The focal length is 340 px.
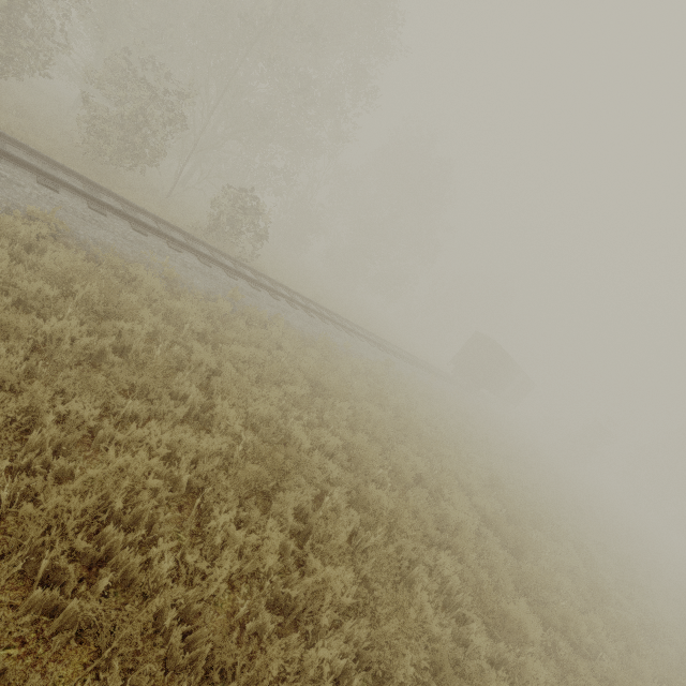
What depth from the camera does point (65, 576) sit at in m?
2.75

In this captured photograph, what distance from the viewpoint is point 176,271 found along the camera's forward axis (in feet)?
29.8

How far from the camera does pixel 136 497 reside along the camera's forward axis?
11.7ft

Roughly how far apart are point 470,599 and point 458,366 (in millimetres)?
27028

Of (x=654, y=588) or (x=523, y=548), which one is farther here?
(x=654, y=588)

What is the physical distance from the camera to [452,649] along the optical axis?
4.55 meters

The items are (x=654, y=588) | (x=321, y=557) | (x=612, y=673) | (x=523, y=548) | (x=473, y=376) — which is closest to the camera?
(x=321, y=557)

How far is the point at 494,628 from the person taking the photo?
5.72m

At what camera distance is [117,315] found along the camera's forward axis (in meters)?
5.79

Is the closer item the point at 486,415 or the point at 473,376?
the point at 486,415

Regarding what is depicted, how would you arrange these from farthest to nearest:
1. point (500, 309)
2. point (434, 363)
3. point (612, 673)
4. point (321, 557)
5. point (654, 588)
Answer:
point (500, 309) → point (434, 363) → point (654, 588) → point (612, 673) → point (321, 557)

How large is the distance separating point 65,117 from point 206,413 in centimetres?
1996

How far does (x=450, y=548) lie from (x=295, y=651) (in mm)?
4869

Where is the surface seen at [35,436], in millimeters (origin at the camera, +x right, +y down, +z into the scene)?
(-3009, 919, 3361)

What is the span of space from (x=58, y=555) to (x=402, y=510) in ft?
15.4

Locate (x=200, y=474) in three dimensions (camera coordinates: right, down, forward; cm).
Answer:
(-183, 169, 443)

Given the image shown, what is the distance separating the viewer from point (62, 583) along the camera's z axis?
2.77 meters

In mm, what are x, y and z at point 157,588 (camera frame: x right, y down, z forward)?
(-1687, 2231, 3111)

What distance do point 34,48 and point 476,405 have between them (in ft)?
103

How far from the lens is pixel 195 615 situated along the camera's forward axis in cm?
326

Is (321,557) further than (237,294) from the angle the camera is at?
No

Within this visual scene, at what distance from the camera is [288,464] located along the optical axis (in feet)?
16.6
